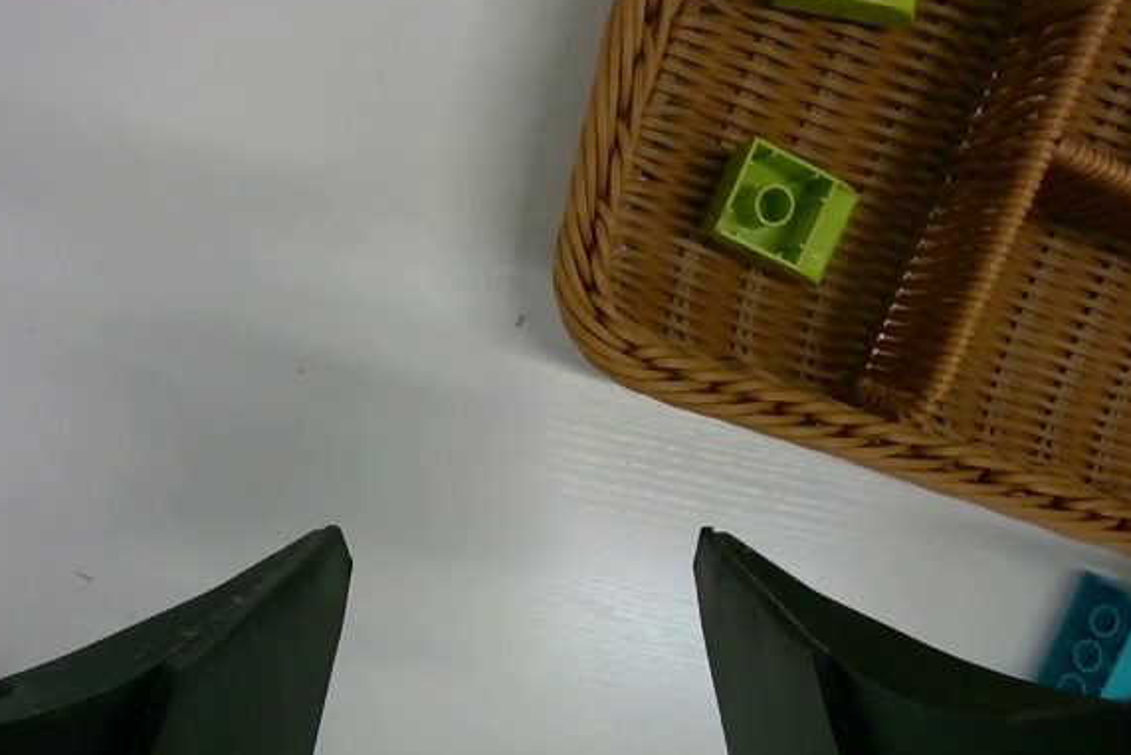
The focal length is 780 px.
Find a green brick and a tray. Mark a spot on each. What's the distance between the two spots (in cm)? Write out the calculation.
Green brick: pixel (777, 211), depth ≈ 25.4 cm
Tray: pixel (708, 72), depth ≈ 26.0 cm
Gap in the image plane ≈ 5.3 cm
Depth gap = 26.0 - 25.4 = 0.6 cm
Total distance = sqrt(gap in the image plane^2 + depth gap^2) = sqrt(5.3^2 + 0.6^2) = 5.3 cm
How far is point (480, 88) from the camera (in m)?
0.261
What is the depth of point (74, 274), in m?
0.264
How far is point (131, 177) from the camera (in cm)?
25.8
